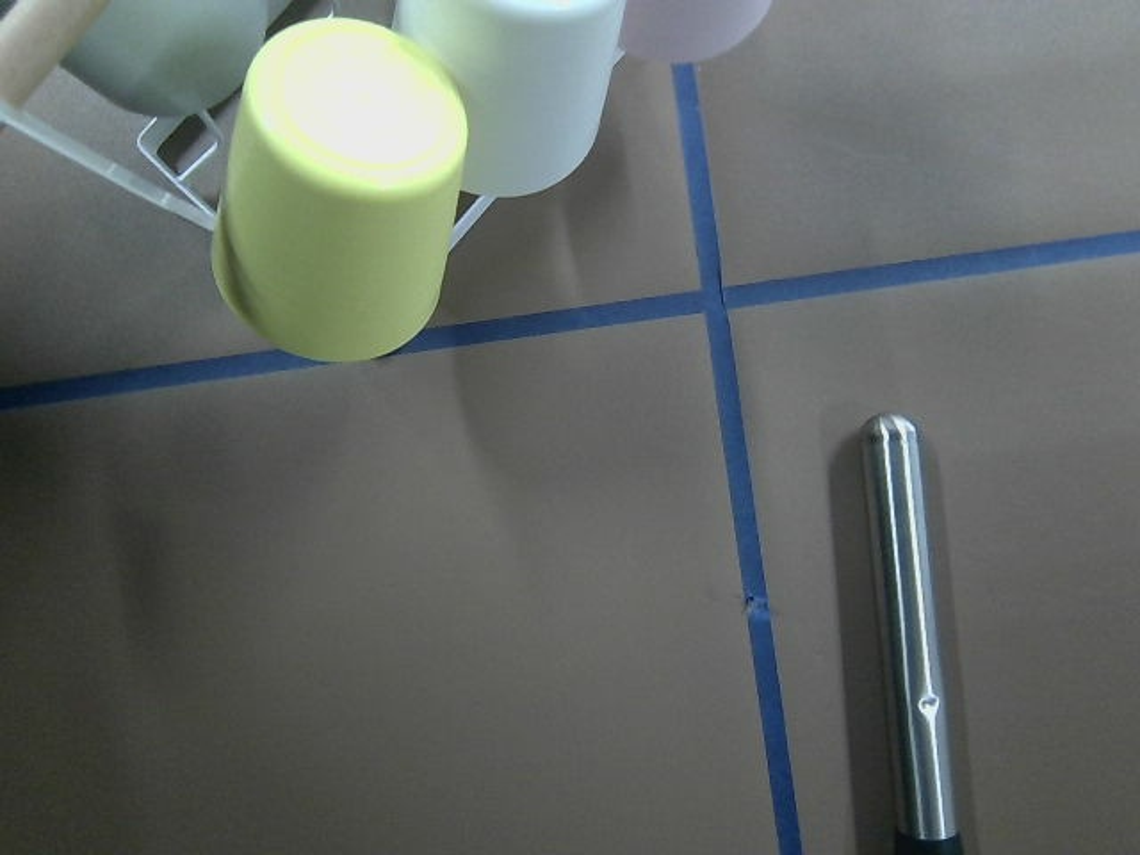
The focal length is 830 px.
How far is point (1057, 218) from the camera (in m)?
0.35
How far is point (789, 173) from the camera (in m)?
0.36
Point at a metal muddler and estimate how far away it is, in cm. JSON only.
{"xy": [893, 464], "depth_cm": 34.0}
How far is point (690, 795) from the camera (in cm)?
35.8
